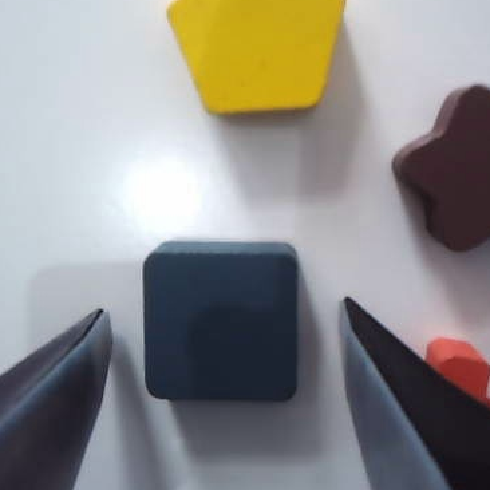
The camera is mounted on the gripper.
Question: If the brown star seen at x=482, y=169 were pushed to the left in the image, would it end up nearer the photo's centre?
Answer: Yes.

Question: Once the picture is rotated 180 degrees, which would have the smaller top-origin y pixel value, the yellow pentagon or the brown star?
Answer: The brown star.

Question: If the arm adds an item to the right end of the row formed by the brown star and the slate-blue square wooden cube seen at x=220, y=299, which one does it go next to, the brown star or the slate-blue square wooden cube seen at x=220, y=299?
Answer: The brown star.

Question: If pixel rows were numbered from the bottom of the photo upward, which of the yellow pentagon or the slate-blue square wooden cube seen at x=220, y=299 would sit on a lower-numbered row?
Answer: The slate-blue square wooden cube.

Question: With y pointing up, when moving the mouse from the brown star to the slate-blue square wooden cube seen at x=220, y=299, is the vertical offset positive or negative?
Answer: Negative.

